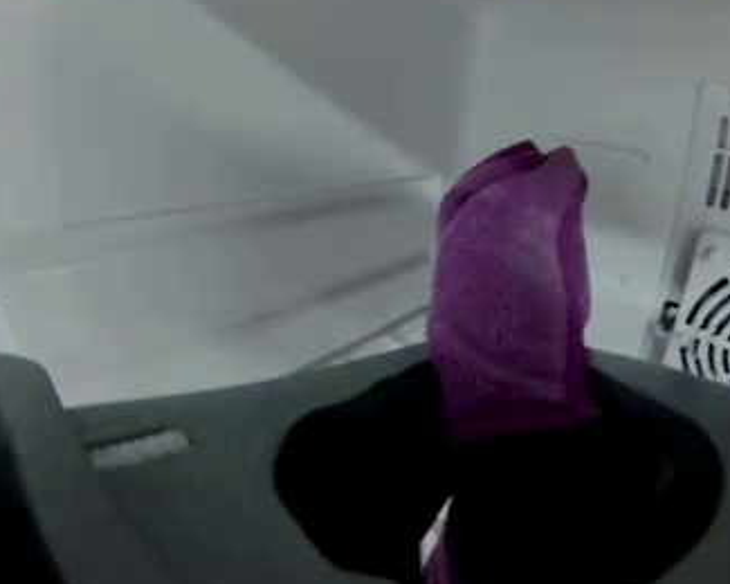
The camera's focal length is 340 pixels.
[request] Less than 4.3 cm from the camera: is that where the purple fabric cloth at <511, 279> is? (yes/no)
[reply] no
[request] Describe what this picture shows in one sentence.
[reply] A purple cloth is held up between dark gripper fingers in front of a pale, empty-looking compartment with ridged walls and slotted vents.
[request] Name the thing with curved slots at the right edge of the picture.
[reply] A vent cover
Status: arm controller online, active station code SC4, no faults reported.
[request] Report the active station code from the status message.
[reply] SC4
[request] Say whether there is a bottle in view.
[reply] No, there isn't.
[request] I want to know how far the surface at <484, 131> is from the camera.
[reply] 14.1 cm
